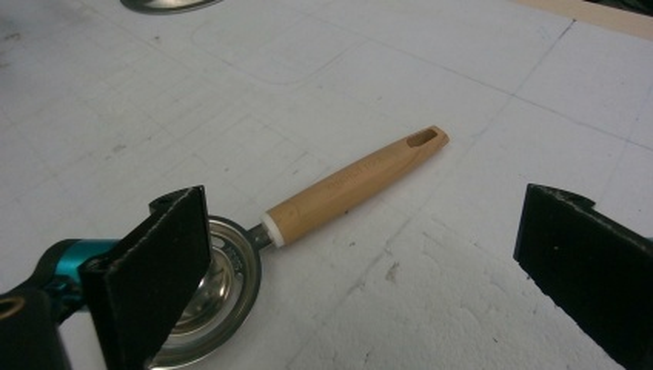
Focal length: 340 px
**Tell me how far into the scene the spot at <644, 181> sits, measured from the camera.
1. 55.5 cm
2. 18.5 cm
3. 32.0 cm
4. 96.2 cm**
2

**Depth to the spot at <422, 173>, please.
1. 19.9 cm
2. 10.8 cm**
1

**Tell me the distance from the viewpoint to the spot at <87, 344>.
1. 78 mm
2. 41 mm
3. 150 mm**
3

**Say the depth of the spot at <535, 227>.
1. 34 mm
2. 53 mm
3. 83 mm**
3

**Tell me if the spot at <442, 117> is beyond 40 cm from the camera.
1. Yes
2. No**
2

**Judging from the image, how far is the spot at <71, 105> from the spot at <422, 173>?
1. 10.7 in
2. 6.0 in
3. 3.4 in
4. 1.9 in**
1

